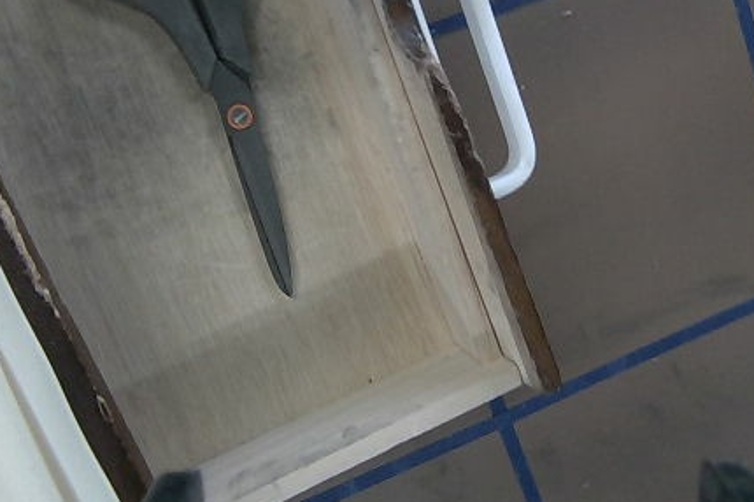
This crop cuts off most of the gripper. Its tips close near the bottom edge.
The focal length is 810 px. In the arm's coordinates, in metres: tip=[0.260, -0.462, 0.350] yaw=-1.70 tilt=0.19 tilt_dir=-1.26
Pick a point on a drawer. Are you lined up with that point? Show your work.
Drawer: at (79, 132)
Spot straight below the gripper: (336, 313)
Error right in the image ≈ -0.105 m
Error up in the image ≈ 0.082 m
Image right, in the arm's axes = (cos(yaw), sin(yaw)) = (cos(-1.70), sin(-1.70)) = (-0.129, -0.992)
Image up, in the arm's axes = (-sin(yaw), cos(yaw)) = (0.992, -0.129)
Move = error right × image right + error up × image up = -0.105 × (-0.129, -0.992) + 0.082 × (0.992, -0.129) = (0.095, 0.094) m
Goal = tip + move = (0.260, -0.462) + (0.095, 0.094) = (0.355, -0.368) m
Length of the move = √(0.095² + 0.094²) = 0.134 m
Lined up (within 0.02 m)? 0.134 ≥ 0.02, so no
